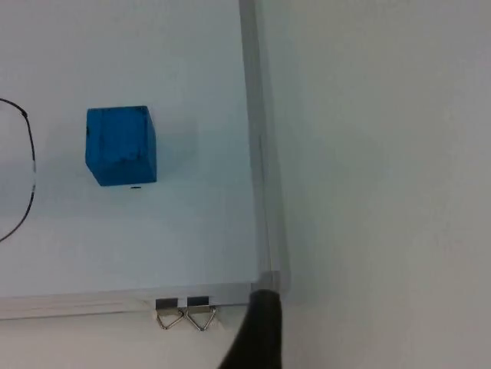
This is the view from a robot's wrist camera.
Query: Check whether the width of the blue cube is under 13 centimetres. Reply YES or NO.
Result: YES
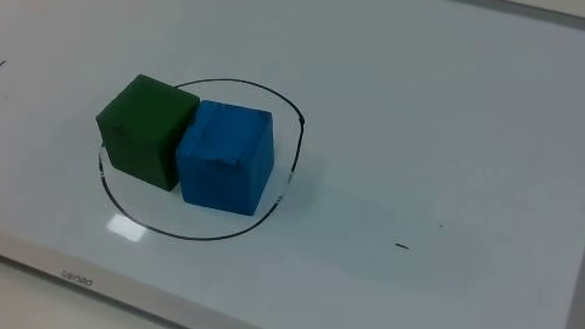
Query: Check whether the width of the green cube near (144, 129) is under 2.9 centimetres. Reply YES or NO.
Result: NO
